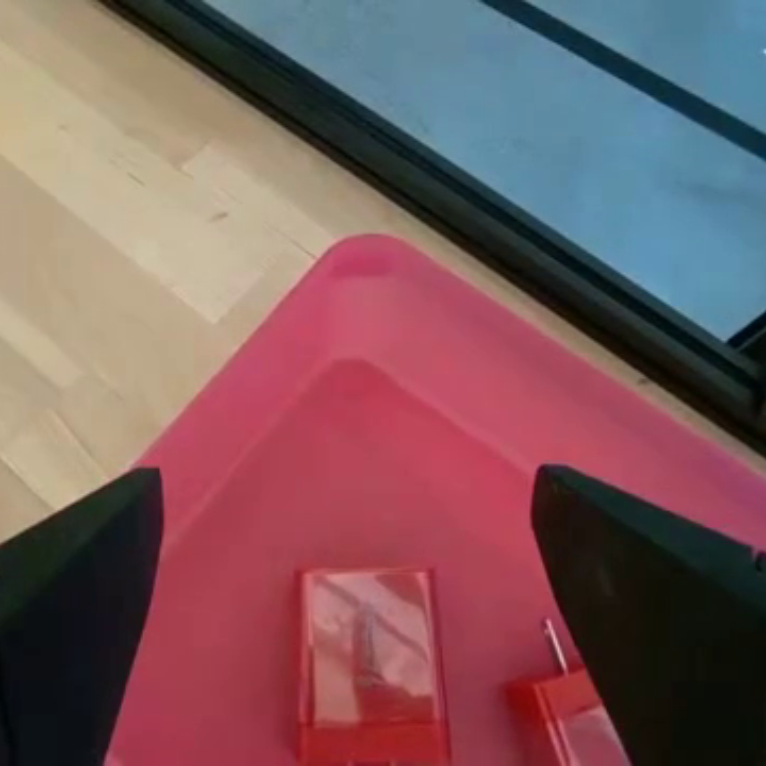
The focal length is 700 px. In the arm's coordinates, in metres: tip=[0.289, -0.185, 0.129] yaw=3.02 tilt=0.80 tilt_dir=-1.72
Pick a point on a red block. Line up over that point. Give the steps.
Red block: at (364, 654)
Going straight down, the gripper lands at: (319, 600)
Gap right in the picture ≈ 0.013 m
Gap up in the picture ≈ -0.016 m
Picture right, in the arm's axes = (cos(yaw), sin(yaw)) = (cos(3.02), sin(3.02)) = (-0.993, 0.121)
Picture up, in the arm's axes = (-sin(yaw), cos(yaw)) = (-0.121, -0.993)
Move = gap right * picture right + gap up * picture up = 0.013 * (-0.993, 0.121) + (-0.016) * (-0.121, -0.993) = (-0.011, 0.017) m
Goal = tip + move = (0.289, -0.185) + (-0.011, 0.017) = (0.278, -0.168) m
Distance to move = sqrt((-0.011)^2 + 0.017^2) = 0.02025 m
Lined up before moving (within 0.02 m)? 0.02025 >= 0.02, so no
